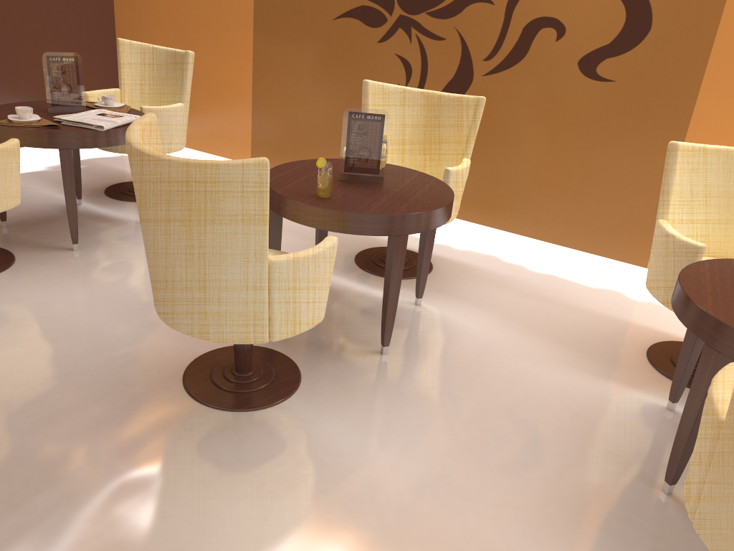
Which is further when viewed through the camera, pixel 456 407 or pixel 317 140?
pixel 317 140

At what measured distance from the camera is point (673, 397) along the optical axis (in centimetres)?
265

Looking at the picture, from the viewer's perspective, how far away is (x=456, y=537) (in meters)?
1.95

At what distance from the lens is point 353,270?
3700mm

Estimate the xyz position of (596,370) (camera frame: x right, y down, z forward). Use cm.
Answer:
(106, 44, 293)

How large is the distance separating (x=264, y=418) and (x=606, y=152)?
2.63m

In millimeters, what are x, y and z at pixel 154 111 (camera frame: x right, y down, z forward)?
(-1379, -1063, 4125)

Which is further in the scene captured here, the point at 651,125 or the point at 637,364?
the point at 651,125

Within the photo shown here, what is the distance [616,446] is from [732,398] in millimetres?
1103

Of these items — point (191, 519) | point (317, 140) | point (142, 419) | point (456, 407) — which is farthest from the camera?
point (317, 140)

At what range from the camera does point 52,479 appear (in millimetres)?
2006

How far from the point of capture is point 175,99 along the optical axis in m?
4.57

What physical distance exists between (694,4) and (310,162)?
2194mm

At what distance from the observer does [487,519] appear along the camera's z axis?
79.7 inches

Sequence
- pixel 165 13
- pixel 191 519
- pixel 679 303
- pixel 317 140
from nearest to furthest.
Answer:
pixel 191 519 < pixel 679 303 < pixel 317 140 < pixel 165 13

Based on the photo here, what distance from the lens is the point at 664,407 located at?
2.70 m

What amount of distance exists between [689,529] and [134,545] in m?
1.73

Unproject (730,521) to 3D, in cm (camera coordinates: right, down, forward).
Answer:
(82, 56, 144)

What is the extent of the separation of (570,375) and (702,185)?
1104 mm

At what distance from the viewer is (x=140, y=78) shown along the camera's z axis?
462 cm

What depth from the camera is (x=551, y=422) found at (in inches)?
99.6

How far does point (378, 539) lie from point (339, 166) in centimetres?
186

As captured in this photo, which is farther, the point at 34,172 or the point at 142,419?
the point at 34,172
